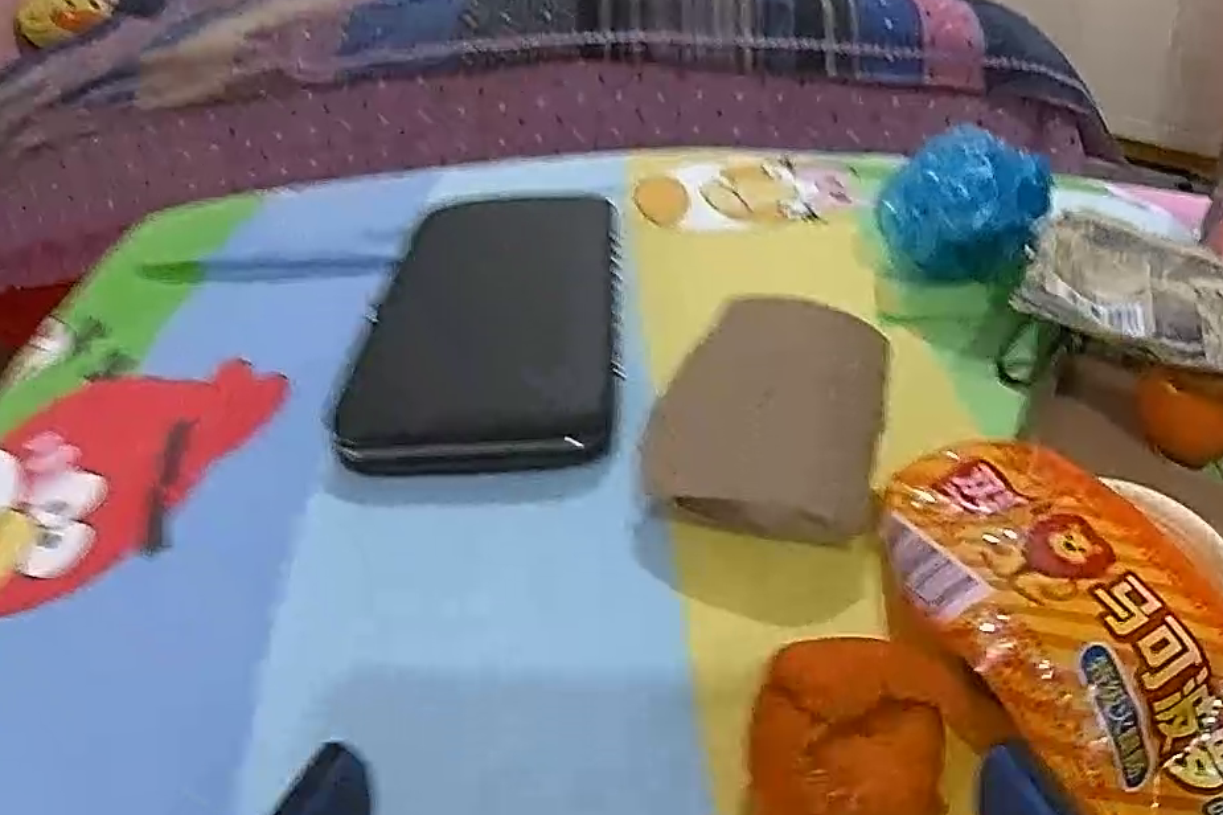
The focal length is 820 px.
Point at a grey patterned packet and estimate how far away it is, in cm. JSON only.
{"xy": [1153, 299], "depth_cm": 22.7}
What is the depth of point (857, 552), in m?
0.192
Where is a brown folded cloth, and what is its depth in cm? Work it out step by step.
Location: (770, 418)
Endpoints: (750, 536), (782, 296)
Apparent size = sqrt((782 - 750)^2 + (536 - 296)^2) = 242 px
True size ≈ 5.9 cm
Distance = focal length * true size / apparent size = 820 * 5.9 / 242 = 20.0 cm
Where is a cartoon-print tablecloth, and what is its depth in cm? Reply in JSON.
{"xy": [472, 696], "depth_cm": 16.2}
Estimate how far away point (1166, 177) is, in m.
2.166
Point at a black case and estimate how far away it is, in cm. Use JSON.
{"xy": [479, 339], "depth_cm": 23.4}
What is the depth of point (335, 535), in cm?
19.5
